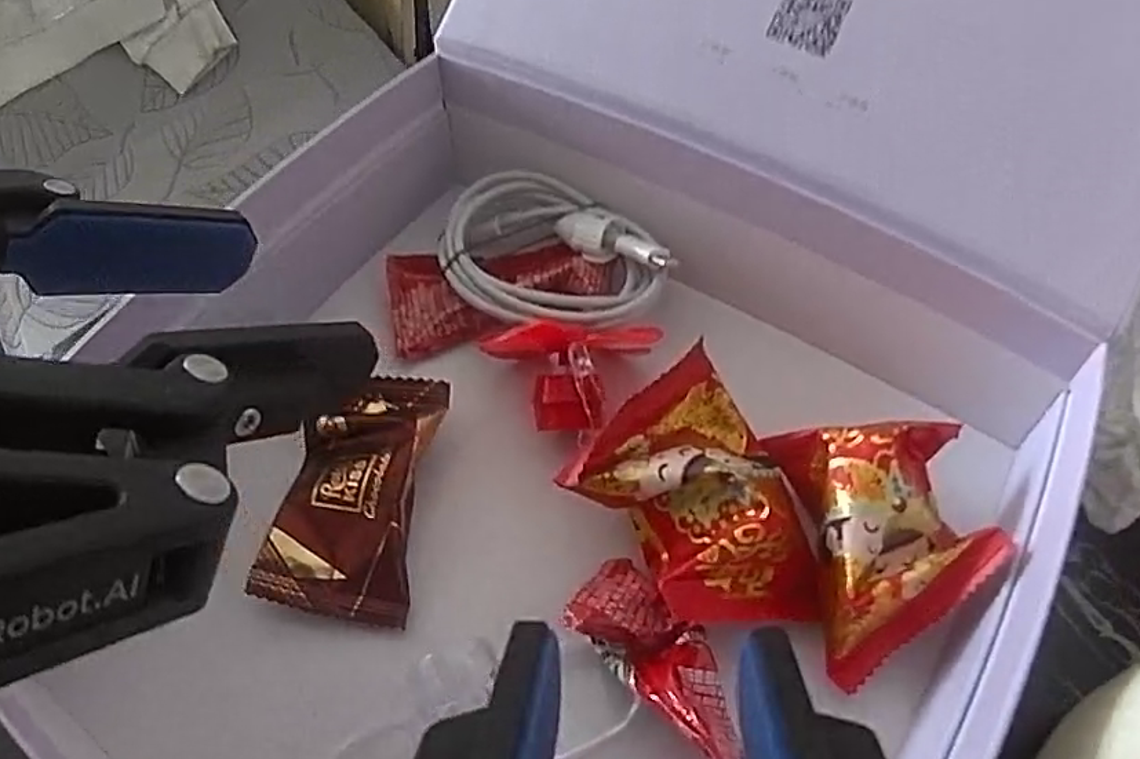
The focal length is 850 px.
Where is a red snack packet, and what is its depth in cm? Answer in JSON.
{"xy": [676, 458], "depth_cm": 20.2}
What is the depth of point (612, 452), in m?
0.208
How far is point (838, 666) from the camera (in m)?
0.192
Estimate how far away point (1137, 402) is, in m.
0.207
